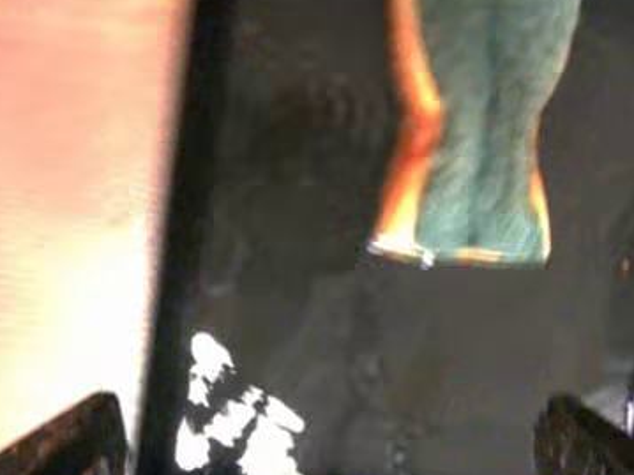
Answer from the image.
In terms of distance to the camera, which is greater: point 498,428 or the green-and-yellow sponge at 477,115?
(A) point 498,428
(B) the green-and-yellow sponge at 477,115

(A)

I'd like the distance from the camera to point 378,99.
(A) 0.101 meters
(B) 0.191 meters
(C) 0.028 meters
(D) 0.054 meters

(B)

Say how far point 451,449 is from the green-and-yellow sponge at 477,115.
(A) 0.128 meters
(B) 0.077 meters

(A)

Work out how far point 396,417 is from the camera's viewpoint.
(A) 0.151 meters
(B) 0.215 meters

(B)

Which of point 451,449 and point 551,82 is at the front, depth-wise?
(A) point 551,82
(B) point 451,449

(A)

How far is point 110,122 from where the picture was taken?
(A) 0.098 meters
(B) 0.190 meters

(B)

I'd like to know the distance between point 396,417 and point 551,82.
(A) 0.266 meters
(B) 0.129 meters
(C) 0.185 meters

(B)

